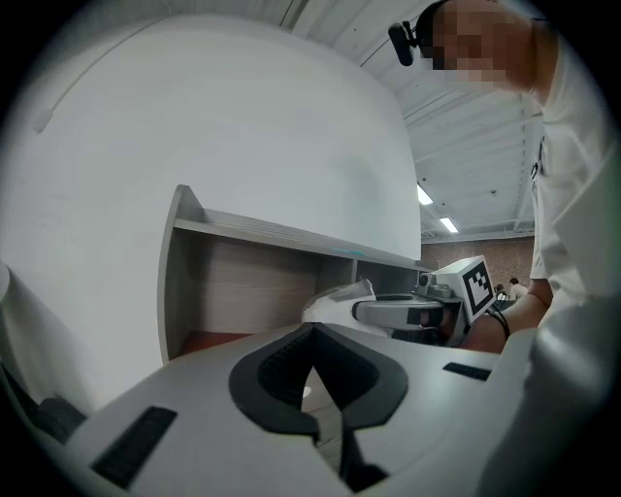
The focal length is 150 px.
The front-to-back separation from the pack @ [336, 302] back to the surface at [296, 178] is 0.21 meters.
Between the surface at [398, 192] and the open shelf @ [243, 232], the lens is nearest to the open shelf @ [243, 232].
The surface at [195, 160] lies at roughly 0.27 meters from the camera.
